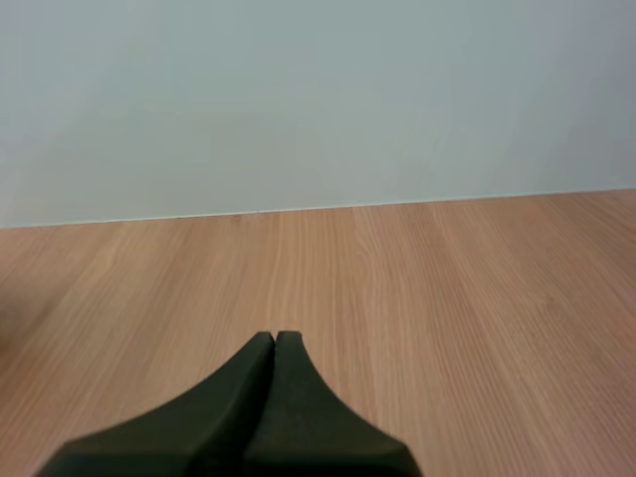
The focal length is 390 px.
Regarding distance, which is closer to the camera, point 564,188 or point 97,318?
point 97,318

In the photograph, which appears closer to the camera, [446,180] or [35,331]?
[35,331]

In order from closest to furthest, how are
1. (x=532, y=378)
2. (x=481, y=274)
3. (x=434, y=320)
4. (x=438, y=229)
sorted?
(x=532, y=378), (x=434, y=320), (x=481, y=274), (x=438, y=229)

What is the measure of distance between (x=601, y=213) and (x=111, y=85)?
19.62 inches

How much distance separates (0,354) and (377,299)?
29.6cm

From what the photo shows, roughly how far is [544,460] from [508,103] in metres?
0.306

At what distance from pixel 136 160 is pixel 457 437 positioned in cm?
38.4

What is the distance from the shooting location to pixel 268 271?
13.87 inches

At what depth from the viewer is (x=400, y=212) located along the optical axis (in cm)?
42.1

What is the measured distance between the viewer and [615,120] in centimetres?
38.0

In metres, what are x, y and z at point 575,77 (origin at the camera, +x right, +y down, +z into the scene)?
(0.237, -0.154, 0.354)

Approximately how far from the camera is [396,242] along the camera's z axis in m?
0.375

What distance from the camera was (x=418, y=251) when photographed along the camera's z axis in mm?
360

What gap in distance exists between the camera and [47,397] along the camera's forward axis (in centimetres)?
25.9

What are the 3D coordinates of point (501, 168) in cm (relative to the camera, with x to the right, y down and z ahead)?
(19.4, -7.9, 41.1)

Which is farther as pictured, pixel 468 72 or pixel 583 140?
pixel 583 140

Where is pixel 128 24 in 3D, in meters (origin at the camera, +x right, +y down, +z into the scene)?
(-0.164, -0.187, 0.327)

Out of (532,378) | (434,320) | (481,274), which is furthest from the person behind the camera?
(481,274)

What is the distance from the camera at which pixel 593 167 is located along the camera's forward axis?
411 millimetres

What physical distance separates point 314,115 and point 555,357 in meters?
0.285

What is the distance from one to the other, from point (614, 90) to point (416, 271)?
0.853 ft

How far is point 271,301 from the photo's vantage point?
320 mm

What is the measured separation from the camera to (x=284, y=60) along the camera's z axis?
34.5 centimetres
